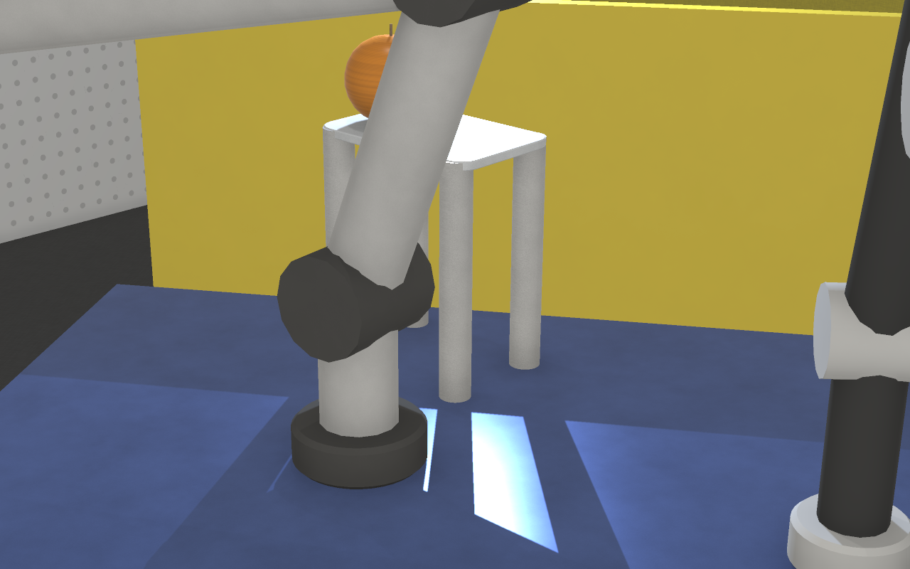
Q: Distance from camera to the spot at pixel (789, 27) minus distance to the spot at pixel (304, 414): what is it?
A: 0.26 meters.
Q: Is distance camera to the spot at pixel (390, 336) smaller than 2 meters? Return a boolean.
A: True
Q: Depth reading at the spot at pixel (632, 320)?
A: 1.56 meters.
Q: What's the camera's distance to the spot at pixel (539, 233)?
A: 1.28 meters.
